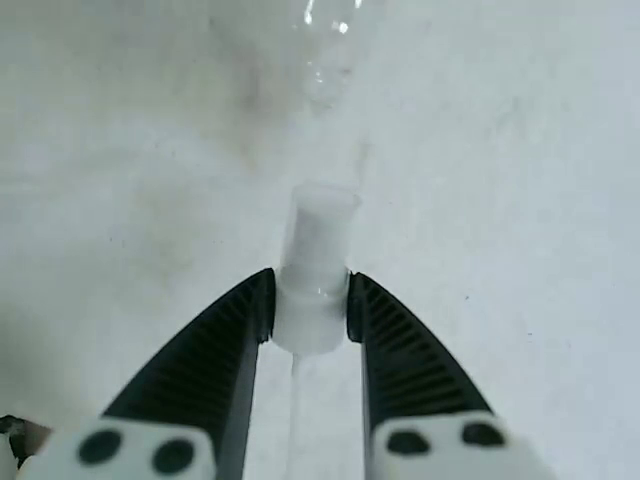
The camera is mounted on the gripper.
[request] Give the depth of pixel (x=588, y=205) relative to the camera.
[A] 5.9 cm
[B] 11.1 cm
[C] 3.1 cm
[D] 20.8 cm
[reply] D
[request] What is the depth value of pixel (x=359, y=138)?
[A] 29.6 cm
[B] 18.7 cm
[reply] B
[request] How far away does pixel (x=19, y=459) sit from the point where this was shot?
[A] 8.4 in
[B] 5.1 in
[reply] A
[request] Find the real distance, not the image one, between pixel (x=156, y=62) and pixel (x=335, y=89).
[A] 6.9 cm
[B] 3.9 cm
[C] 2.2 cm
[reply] A
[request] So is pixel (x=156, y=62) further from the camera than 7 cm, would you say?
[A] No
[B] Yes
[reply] B
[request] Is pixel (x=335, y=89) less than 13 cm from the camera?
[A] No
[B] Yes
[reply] A
